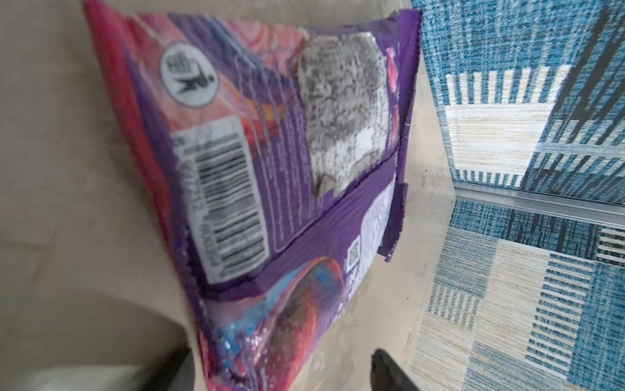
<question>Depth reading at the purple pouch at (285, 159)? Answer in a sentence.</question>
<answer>The purple pouch at (285, 159) sits 0.074 m from the camera.</answer>
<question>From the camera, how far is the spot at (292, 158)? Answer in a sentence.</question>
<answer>The camera depth at the spot at (292, 158) is 0.077 m.</answer>
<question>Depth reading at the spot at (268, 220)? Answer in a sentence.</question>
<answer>The spot at (268, 220) appears at a camera distance of 0.072 m.</answer>
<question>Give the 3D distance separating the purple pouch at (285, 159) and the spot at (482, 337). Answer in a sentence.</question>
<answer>The distance from the purple pouch at (285, 159) to the spot at (482, 337) is 0.736 m.</answer>
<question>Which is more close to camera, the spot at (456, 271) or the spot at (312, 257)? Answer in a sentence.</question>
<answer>Measured from the camera, the closer of the spot at (456, 271) and the spot at (312, 257) is the spot at (312, 257).</answer>
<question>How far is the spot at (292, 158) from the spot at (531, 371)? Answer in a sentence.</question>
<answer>Between the spot at (292, 158) and the spot at (531, 371), the distance is 0.750 m.</answer>
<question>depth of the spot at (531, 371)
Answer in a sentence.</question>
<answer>Measured from the camera, the spot at (531, 371) is 0.592 m away.</answer>
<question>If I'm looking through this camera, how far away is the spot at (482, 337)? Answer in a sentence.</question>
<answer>The spot at (482, 337) has a depth from the camera of 0.639 m.</answer>
